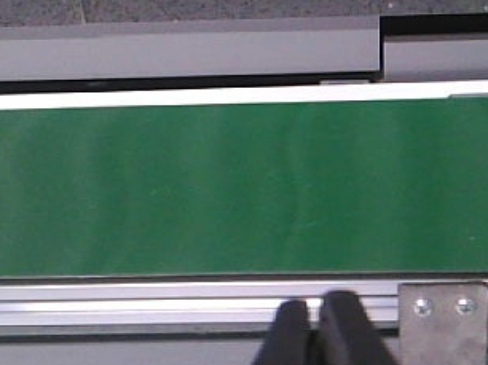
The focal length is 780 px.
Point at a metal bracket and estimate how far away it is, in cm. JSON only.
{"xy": [440, 314], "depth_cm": 29.6}
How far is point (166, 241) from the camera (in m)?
0.320
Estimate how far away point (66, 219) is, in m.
0.338
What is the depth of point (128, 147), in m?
0.391
